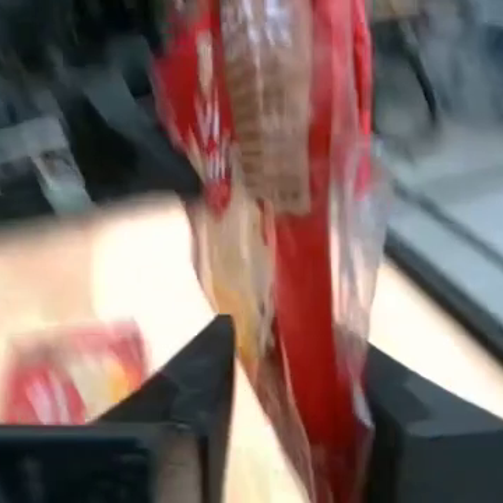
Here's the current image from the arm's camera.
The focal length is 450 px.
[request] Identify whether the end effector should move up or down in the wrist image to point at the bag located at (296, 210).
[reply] Up.
